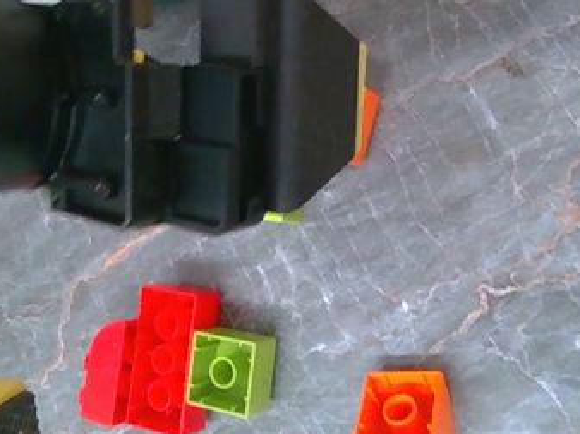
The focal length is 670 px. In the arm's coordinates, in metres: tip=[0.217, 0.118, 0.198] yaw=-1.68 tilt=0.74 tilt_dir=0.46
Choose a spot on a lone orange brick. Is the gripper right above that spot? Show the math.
Lone orange brick: at (404, 427)
Going straight down, the gripper lands at: (537, 315)
Error right in the image ≈ -0.047 m
Error up in the image ≈ -0.041 m
Image right, in the arm's axes = (cos(yaw), sin(yaw)) = (cos(-1.68), sin(-1.68)) = (-0.109, -0.994)
Image up, in the arm's axes = (-sin(yaw), cos(yaw)) = (0.994, -0.109)
Move = error right × image right + error up × image up = -0.047 × (-0.109, -0.994) + (-0.041) × (0.994, -0.109) = (-0.036, 0.051) m
Target = tip + move = (0.217, 0.118) + (-0.036, 0.051) = (0.181, 0.169) m
Distance to move = √((-0.036)² + 0.051²) = 0.062 m
Lined up (within 0.02 m)? 0.062 ≥ 0.02, so no
